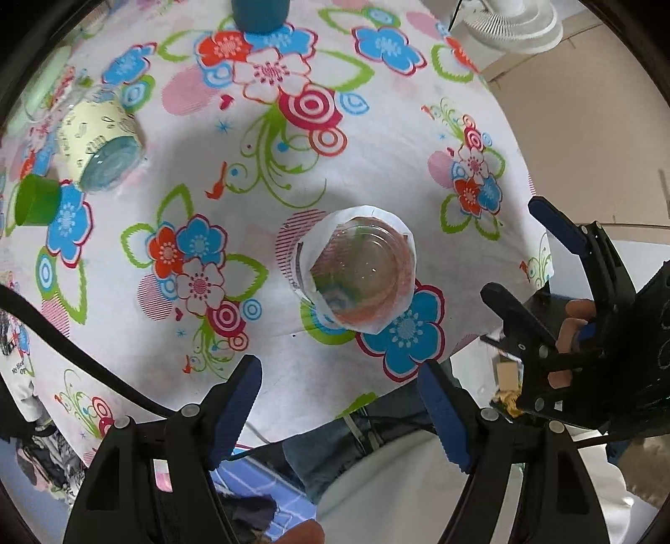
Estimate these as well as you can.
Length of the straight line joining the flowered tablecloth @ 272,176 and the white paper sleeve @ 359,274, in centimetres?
11

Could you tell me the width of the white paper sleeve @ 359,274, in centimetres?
6

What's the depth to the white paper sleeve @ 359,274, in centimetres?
13

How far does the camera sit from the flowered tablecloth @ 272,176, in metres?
0.18

